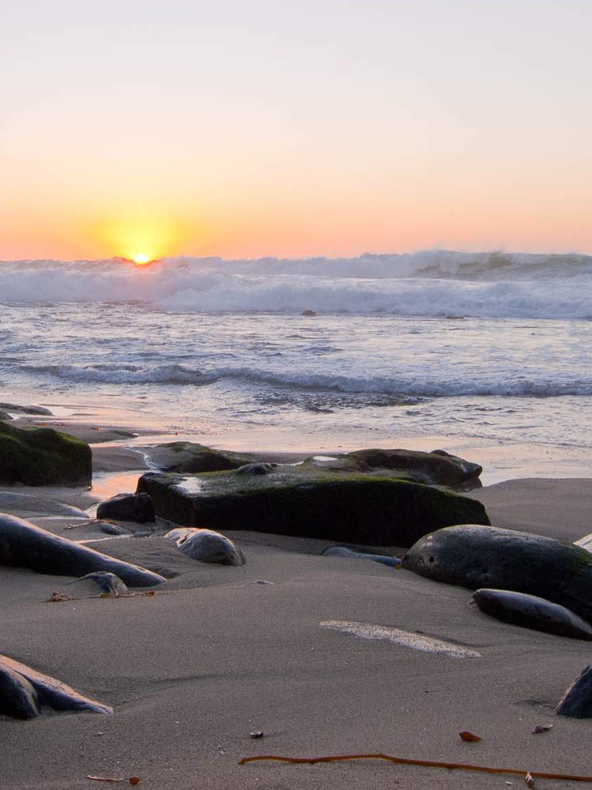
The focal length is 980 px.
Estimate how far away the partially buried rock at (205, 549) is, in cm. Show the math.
Edges: (166, 538), (237, 547)
Real size ≈ 27.1 cm
Apparent size = √((237 - 166)² + (547 - 538)²) = 72 px
Depth = focal length · real size / apparent size = 980 · 27.1 / 72 = 368.9 cm
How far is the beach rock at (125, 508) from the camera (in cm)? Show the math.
Edges: (96, 509), (154, 509)
Real size ≈ 27.1 cm
Apparent size = 154 - 96 = 58 px
Depth = focal length · real size / apparent size = 980 · 27.1 / 58 = 457.9 cm
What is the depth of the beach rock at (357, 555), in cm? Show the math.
Edges: (324, 549), (401, 562)
Real size ≈ 32.7 cm
Apparent size = √((401 - 324)² + (562 - 549)²) = 78 px
Depth = focal length · real size / apparent size = 980 · 32.7 / 78 = 410.8 cm
